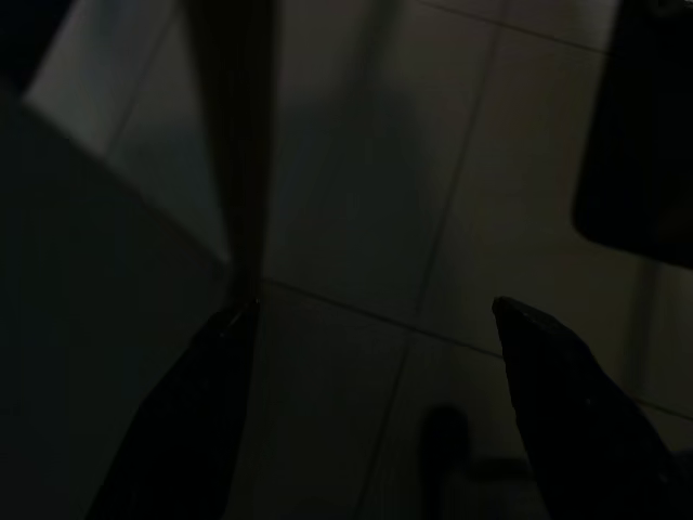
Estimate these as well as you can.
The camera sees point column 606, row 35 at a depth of 32 inches.
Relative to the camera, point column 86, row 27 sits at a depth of 33 inches.
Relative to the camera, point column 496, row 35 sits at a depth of 32 inches.
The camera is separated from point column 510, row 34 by 32 inches.
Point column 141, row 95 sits 31 inches from the camera.
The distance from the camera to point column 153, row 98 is 31 inches.
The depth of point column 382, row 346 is 26 inches.
